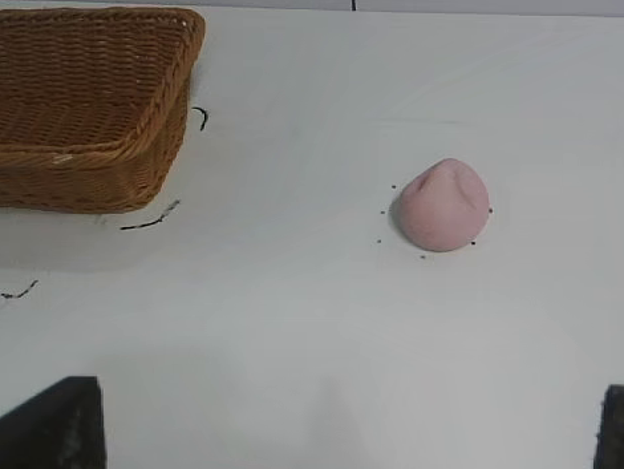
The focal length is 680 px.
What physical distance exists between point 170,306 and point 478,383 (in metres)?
0.210

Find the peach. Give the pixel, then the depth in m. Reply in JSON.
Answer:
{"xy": [441, 205], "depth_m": 0.450}

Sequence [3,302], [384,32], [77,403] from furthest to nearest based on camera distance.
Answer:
[384,32] → [3,302] → [77,403]

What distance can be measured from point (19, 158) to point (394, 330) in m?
0.268

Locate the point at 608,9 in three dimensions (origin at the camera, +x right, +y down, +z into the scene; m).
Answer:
(0.290, -0.219, 0.660)

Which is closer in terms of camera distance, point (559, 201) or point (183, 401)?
point (183, 401)

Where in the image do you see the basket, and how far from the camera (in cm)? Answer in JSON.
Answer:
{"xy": [51, 100], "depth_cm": 63.2}

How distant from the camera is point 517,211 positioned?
0.494 m

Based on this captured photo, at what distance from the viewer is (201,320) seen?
45.5 centimetres

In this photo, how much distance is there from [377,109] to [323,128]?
53mm

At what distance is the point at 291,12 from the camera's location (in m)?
0.740

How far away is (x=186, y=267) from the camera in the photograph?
1.611ft

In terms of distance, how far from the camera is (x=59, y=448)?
0.343 ft

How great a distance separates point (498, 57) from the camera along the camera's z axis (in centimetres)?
64.1

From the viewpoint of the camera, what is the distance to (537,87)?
0.603 metres

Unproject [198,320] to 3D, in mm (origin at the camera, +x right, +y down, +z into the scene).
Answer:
(-75, 57, 455)

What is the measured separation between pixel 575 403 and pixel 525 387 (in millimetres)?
29

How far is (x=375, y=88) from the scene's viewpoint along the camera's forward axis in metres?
0.627

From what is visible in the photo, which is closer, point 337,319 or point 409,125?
point 337,319
